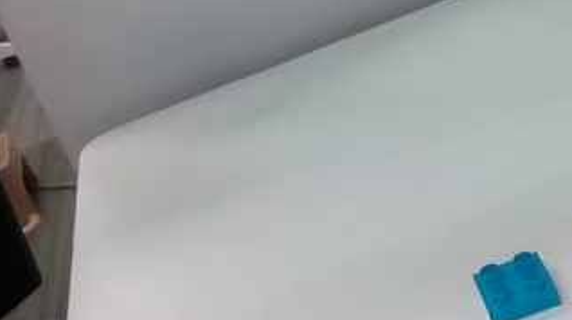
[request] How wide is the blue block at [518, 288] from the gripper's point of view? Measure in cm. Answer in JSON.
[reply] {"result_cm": 3.2}
